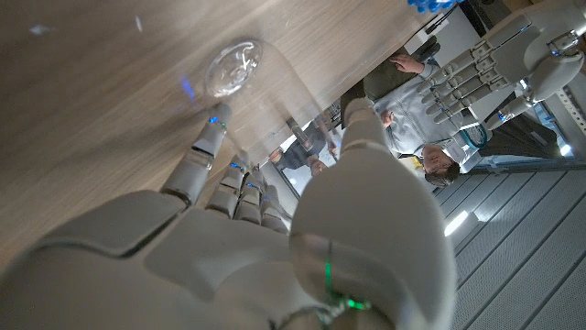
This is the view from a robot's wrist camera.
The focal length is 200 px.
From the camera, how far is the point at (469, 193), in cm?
about 227 centimetres

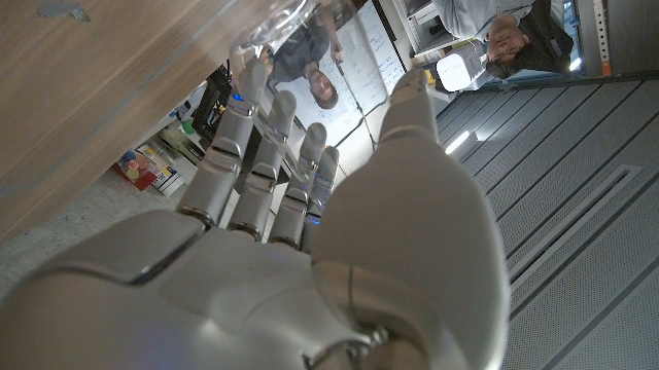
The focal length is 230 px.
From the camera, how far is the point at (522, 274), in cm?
about 123 centimetres

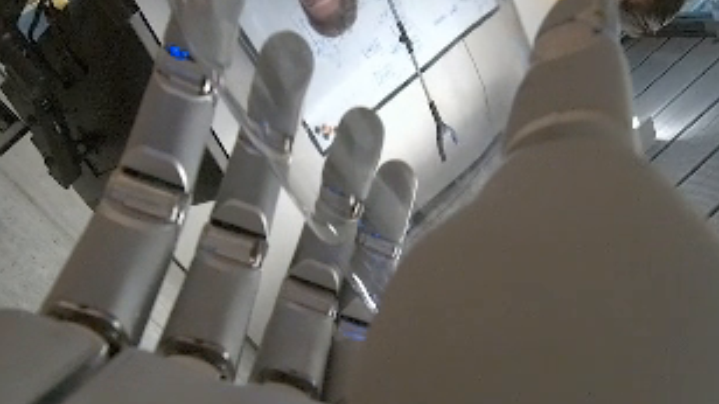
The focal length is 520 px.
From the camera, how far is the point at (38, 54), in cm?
about 83 centimetres

